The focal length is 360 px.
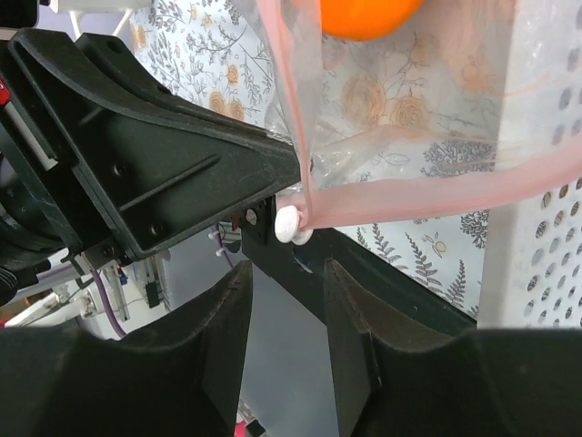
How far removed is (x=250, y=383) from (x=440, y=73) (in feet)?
1.91

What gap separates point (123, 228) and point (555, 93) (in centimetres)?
16.7

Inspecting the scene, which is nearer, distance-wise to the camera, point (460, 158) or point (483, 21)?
point (483, 21)

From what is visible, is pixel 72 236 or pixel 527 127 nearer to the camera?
pixel 527 127

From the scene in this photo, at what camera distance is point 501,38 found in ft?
0.59

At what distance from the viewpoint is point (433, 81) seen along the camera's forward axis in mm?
213

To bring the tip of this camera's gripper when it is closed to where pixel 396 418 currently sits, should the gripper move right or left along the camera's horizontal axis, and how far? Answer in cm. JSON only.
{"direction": "right", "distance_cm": 1.8}

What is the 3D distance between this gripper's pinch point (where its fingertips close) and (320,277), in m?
0.22

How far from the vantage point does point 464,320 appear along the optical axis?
0.821ft

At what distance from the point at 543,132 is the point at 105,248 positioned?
17.2 cm

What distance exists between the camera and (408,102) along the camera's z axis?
0.23m

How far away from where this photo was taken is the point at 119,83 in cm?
15.5

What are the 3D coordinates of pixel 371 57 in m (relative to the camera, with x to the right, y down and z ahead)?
(0.054, -0.111, 0.241)

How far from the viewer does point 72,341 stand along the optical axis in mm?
34

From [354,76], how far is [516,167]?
167mm

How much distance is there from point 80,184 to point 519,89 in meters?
0.17

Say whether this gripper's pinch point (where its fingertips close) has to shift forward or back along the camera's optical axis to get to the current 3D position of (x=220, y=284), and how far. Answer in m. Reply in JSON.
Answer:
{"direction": "back", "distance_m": 0.035}

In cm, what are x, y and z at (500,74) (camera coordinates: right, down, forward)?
(10.9, -7.7, 18.5)

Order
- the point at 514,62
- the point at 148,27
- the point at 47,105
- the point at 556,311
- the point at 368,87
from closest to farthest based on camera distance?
the point at 514,62, the point at 47,105, the point at 556,311, the point at 368,87, the point at 148,27

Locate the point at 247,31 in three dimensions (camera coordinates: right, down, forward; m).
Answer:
(-0.041, -0.179, 0.332)

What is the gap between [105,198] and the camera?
15.0cm

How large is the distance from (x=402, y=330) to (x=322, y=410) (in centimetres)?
43.6

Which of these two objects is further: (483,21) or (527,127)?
(483,21)

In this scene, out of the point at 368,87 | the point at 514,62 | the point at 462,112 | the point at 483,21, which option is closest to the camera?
the point at 514,62

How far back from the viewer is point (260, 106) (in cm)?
35.4

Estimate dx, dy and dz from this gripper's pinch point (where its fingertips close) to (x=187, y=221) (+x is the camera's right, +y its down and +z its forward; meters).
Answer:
(-0.045, -0.019, 0.009)

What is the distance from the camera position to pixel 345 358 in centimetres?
9.3
